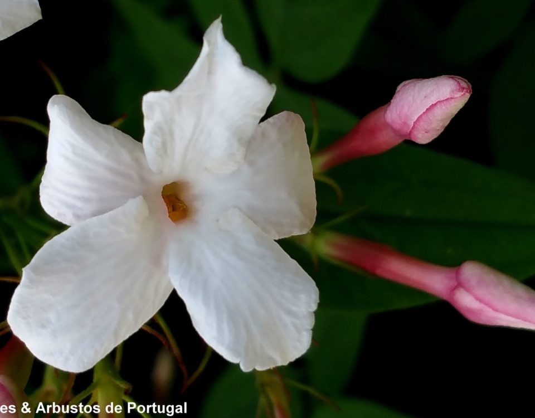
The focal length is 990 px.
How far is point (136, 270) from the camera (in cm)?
7.1
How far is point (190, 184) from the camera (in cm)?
7.5
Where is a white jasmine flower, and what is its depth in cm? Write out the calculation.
Pixel: (175, 223)
Opposite edges: (35, 354), (295, 114)
Apparent size = √((295 - 35)² + (354 - 114)²) = 354 px
Physical size ≈ 2.5 cm
Distance = focal length · physical size / apparent size = 990 · 2.5 / 354 = 7.0 cm
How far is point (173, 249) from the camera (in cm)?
7.3
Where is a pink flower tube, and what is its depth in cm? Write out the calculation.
Pixel: (400, 120)
Opposite edges: (314, 166), (468, 83)
Apparent size = √((468 - 314)² + (166 - 83)²) = 175 px
Physical size ≈ 1.3 cm
Distance = focal length · physical size / apparent size = 990 · 1.3 / 175 = 7.4 cm
